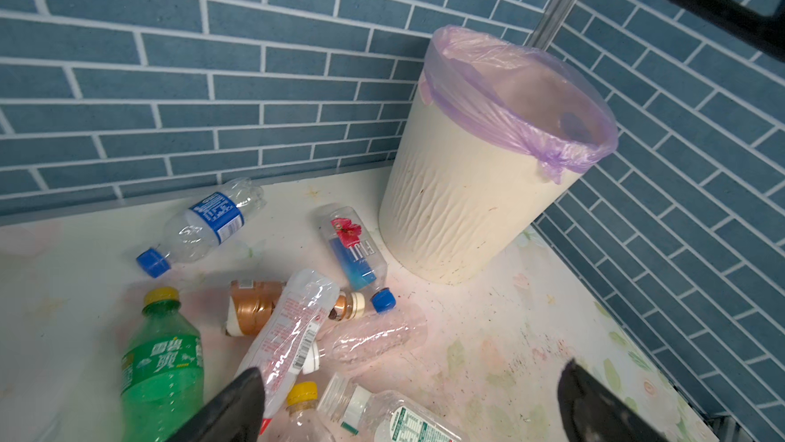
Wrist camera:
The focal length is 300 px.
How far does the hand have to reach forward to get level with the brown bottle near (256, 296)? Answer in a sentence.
To be level with the brown bottle near (256, 296), the gripper must still advance 20.2 centimeters.

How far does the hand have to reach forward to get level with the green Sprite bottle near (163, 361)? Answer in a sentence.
To be level with the green Sprite bottle near (163, 361), the gripper must still advance 12.5 centimeters.

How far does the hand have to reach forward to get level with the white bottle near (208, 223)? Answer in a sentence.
To be level with the white bottle near (208, 223), the gripper must still advance 27.3 centimeters.

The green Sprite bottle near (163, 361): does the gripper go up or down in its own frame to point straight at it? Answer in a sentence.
In the gripper's own frame, the vertical direction toward the green Sprite bottle near (163, 361) is down.

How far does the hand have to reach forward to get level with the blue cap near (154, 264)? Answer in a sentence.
To be level with the blue cap near (154, 264), the gripper must still advance 22.5 centimeters.

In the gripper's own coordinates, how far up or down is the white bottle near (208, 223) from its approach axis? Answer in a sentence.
The up/down offset of the white bottle near (208, 223) from the tool axis, in the gripper's own frame, is 10.3 centimeters down.

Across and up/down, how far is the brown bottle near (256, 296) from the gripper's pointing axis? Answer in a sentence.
To center the brown bottle near (256, 296) on the tool axis, the gripper moves 17.0 centimeters left and 15.1 centimeters down.

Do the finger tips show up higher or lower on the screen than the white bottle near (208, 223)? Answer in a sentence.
The finger tips are lower in the photo.

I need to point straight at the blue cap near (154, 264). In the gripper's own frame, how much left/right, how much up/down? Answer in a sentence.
The in-plane displacement from the gripper axis to the blue cap near (154, 264) amounts to 29.2 centimeters left and 12.6 centimeters down.

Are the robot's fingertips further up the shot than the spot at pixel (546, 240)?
No.

